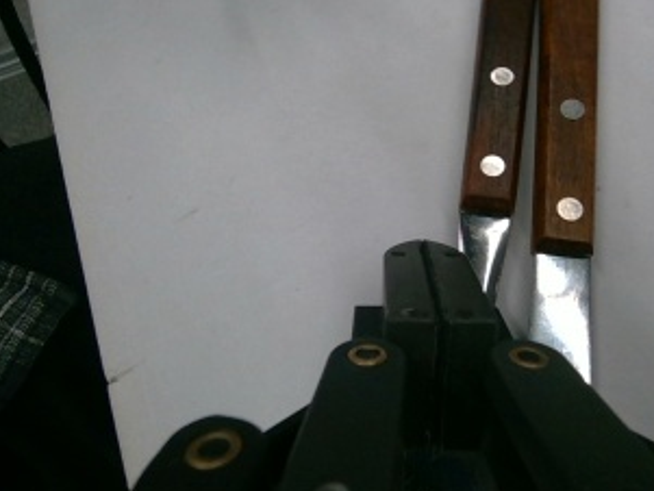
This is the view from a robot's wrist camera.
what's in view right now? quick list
two riveted-handle utensils, white surface, plaid fabric, gripper

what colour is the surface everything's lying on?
It's white, looking a bit grey in this light.

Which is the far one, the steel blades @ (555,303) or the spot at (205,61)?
Looks like the spot at (205,61).

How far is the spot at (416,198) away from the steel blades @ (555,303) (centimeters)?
The distance is about 4.2 cm.

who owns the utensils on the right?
Can't tell who owns them from the photo.

